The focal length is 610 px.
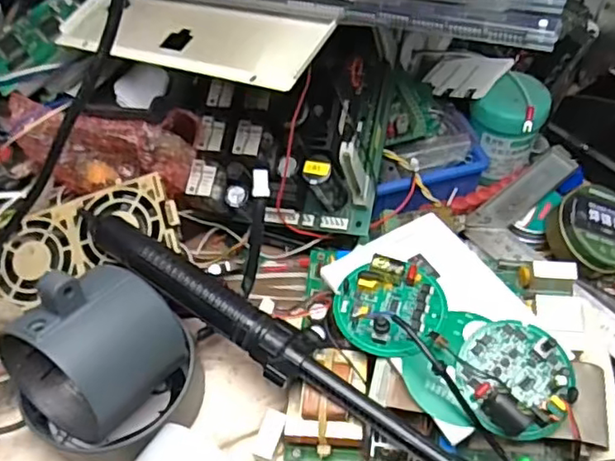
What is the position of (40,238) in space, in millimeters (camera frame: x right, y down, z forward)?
(-188, 7, 446)

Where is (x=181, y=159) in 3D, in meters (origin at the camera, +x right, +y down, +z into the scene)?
(-0.085, -0.047, 0.430)

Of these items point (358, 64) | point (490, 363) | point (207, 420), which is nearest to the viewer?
point (490, 363)

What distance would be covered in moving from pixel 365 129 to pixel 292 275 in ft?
0.416

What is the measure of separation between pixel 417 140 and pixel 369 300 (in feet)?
0.535

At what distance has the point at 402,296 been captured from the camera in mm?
391

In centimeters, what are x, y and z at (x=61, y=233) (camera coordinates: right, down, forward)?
(-17.2, 0.4, 44.2)

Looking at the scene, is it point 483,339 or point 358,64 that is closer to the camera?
point 483,339

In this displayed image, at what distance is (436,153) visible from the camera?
0.475 meters

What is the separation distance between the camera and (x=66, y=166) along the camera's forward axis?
1.473 ft

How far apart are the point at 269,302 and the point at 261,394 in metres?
0.064

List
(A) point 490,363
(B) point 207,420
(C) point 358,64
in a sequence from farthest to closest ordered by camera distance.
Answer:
(C) point 358,64
(B) point 207,420
(A) point 490,363

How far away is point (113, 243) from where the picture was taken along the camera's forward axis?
41.2 centimetres

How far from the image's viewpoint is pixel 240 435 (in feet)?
1.269

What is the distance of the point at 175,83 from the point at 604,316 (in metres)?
0.341

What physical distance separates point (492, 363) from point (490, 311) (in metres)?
0.046

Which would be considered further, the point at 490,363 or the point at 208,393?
the point at 208,393

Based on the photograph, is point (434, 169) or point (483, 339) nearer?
point (483, 339)

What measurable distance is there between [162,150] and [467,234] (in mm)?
234

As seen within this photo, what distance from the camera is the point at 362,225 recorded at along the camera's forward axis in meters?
0.444

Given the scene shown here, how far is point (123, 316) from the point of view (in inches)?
13.76

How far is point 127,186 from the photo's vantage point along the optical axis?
0.443 meters

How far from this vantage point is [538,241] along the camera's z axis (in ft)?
1.576
